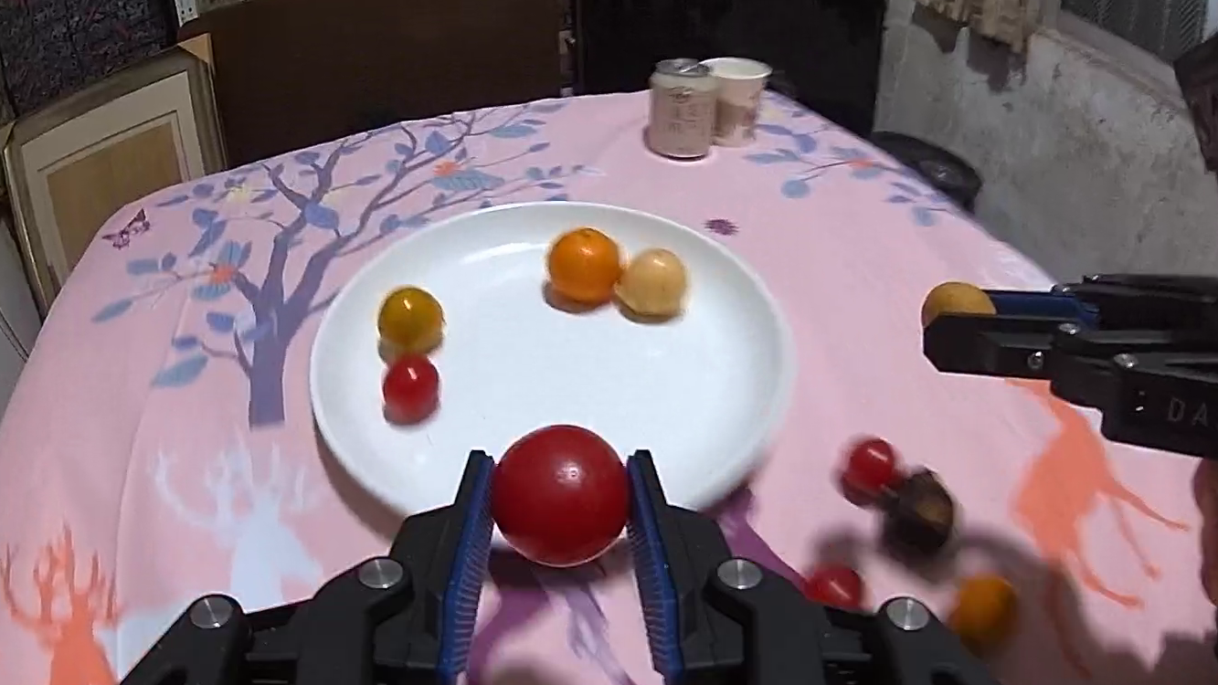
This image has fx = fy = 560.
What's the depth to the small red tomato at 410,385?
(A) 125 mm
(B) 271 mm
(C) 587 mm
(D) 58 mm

B

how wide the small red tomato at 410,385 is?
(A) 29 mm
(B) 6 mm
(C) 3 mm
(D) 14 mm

A

